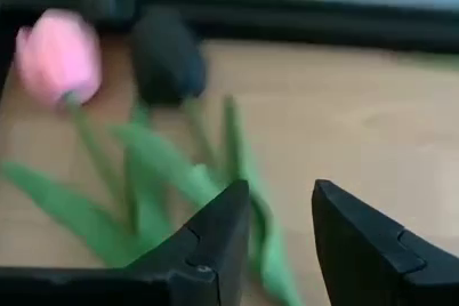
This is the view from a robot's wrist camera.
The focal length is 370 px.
To be centred horizontally in the shot, must the pink-headed tulip at (61, 56) move to the right or to the left?
=> Right.
Moving the pink-headed tulip at (61, 56) horizontally to reach the dark-headed tulip at (166, 59): right or left?
=> Right.
Is the pink-headed tulip at (61, 56) too wide for a 20 mm grip? (Y/N)
=> Y.
